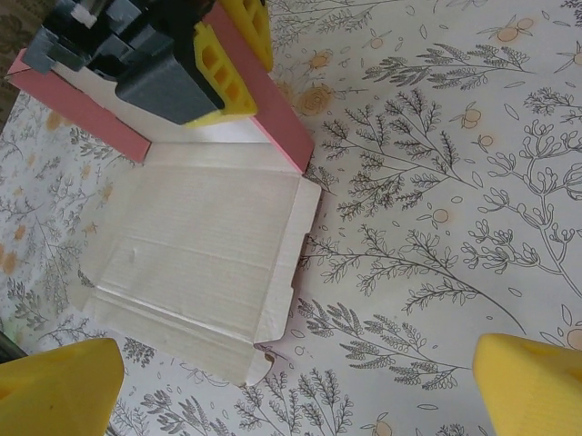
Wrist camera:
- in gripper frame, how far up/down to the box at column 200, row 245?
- Down 7.3 centimetres.
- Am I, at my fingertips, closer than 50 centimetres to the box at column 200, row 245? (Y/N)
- Y.
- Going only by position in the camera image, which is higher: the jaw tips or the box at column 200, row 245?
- The box at column 200, row 245.
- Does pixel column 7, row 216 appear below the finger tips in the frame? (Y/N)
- N.
